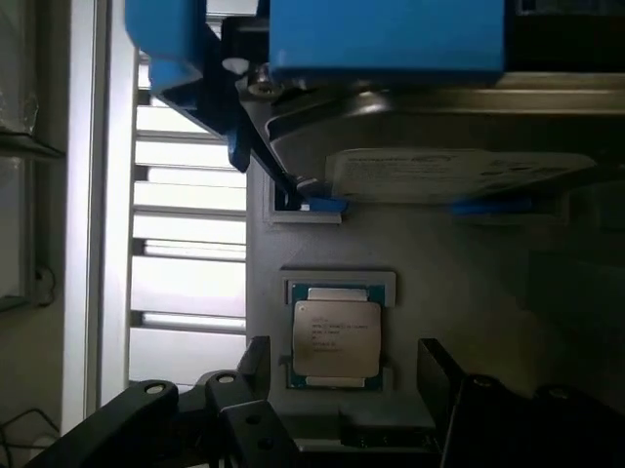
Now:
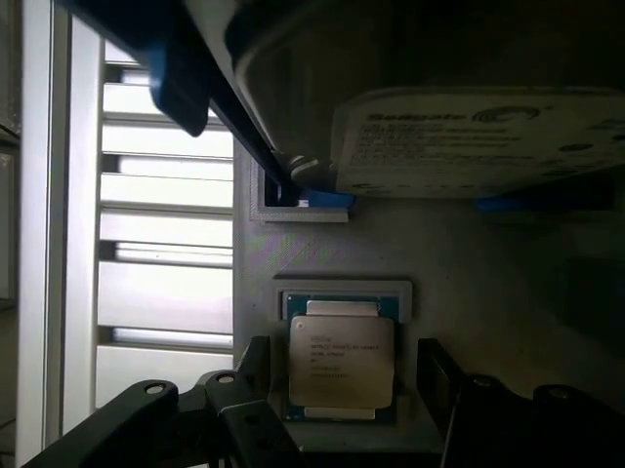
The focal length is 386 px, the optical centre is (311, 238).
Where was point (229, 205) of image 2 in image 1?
[243, 208]
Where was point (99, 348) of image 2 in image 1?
[131, 330]
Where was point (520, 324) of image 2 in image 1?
[486, 308]
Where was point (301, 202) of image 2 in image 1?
[303, 206]
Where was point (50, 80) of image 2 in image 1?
[91, 103]
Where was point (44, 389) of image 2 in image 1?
[85, 365]
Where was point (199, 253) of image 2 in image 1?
[217, 249]
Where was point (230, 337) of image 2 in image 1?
[244, 320]
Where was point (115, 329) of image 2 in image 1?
[145, 314]
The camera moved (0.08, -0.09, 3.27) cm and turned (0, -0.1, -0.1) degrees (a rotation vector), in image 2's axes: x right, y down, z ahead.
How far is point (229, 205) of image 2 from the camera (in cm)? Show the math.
In image 1: (243, 208)
Lens distortion: small
Without the rotation = (243, 208) rotated by (0, 0.1, 0.1) degrees = (244, 208)
Disparity in x = 244 - 229 = 15 px
Pixels from centre = 244 - 311 = -67 px
Depth = (focal length × move right - pixels from centre × move ahead) / disparity = (386 × 0.08 - (-67) × 3.27) / 15 = (30.88 - (-219.09)) / 15 = 249.97 / 15 = 16.7 cm
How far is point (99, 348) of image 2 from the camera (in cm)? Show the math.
In image 1: (131, 330)
Lens distortion: small
Without the rotation = (131, 330) rotated by (0, 0.1, 0.1) degrees = (132, 330)
Disparity in x = 132 - 99 = 33 px
Pixels from centre = 132 - 311 = -179 px
Depth = (focal length × move right - pixels from centre × move ahead) / disparity = (386 × 0.08 - (-179) × 3.27) / 33 = (30.88 - (-585.33)) / 33 = 616.21 / 33 = 18.7 cm
